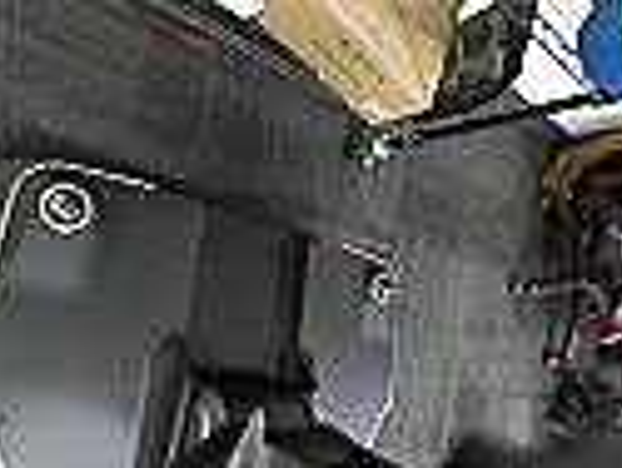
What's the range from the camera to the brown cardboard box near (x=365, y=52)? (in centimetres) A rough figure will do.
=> 73cm
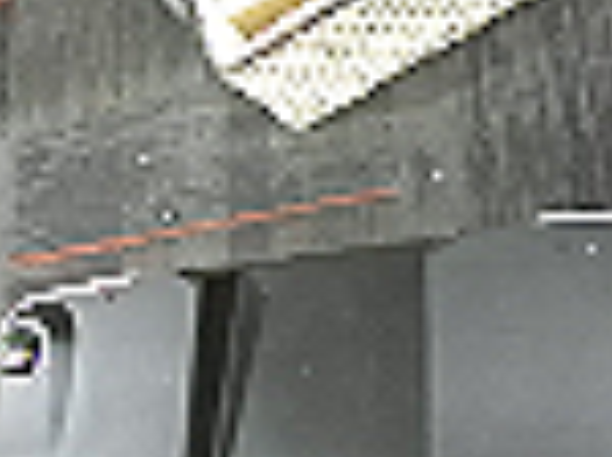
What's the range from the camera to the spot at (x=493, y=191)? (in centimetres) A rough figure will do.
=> 75cm
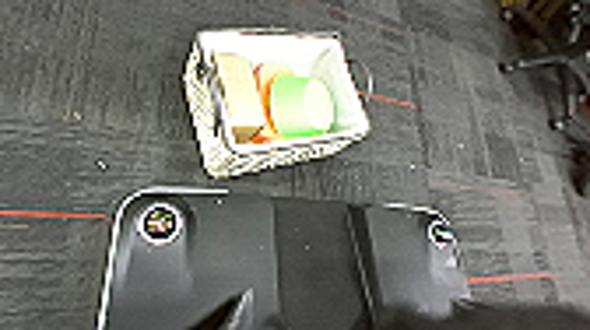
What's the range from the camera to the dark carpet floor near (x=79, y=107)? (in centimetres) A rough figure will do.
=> 68cm
